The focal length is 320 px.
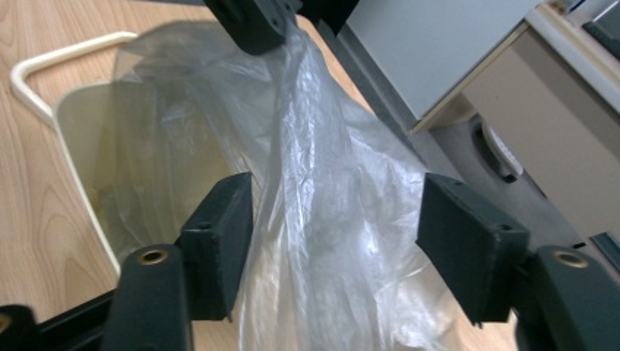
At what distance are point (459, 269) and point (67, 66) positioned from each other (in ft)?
1.431

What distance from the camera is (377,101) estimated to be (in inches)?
66.03

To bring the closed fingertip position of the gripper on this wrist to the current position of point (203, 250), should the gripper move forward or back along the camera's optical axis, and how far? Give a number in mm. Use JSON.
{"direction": "back", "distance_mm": 48}

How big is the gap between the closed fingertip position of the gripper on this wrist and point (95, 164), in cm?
22.4

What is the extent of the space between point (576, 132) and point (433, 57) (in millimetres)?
652

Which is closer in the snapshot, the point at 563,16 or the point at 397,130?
the point at 563,16

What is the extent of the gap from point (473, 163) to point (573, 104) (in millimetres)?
651

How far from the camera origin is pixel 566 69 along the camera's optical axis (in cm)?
114.4

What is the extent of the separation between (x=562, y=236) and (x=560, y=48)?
3.724ft

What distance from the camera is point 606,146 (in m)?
1.109

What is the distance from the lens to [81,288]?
0.257 m

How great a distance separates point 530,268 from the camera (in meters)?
0.065

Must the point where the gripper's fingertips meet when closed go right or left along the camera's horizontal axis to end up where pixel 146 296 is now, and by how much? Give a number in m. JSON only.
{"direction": "left", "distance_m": 0.036}

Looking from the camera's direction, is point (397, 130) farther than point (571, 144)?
Yes

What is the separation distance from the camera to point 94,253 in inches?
10.76

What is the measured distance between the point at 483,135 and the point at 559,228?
0.671 meters

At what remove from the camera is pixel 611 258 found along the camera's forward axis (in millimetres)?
1158

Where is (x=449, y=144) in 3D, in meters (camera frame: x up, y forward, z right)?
(0.176, 1.776, 0.787)

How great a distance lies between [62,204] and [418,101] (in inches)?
62.67

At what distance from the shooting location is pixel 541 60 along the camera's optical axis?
1.197 m

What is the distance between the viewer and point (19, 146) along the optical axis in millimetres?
292

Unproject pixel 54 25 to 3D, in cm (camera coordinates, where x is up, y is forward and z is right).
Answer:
(17.8, 37.5, -30.2)

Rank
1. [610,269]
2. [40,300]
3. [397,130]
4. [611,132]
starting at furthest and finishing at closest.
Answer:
[397,130] → [610,269] → [611,132] → [40,300]

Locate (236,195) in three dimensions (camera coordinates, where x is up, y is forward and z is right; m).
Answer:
(-0.005, 0.080, -0.018)

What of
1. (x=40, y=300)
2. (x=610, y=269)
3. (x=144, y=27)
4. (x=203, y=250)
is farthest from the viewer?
(x=610, y=269)

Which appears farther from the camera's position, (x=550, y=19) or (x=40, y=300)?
(x=550, y=19)

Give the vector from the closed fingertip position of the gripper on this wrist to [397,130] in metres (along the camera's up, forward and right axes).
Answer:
(0.234, 1.512, 0.440)
